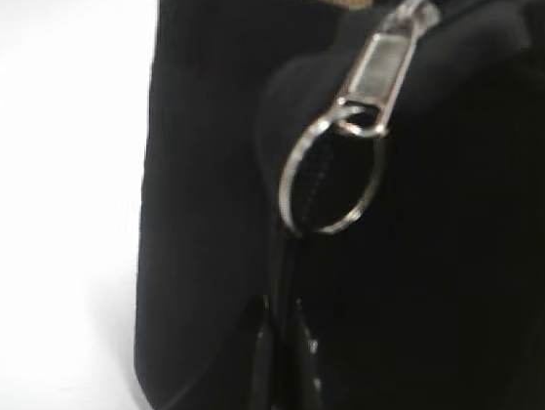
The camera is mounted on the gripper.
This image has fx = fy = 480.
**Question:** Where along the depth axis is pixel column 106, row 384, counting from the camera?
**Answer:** Approx. 19.9 centimetres

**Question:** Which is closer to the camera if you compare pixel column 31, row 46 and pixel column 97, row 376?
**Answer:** Pixel column 97, row 376

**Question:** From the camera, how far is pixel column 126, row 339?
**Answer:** Approx. 21.5 centimetres

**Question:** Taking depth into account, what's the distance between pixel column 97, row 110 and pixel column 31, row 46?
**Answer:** Approx. 13.2 centimetres

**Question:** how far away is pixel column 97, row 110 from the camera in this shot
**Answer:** Approx. 35.7 centimetres

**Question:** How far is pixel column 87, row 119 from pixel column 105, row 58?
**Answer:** Approx. 10.5 centimetres

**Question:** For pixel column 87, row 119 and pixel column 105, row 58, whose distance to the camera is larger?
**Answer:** Pixel column 105, row 58

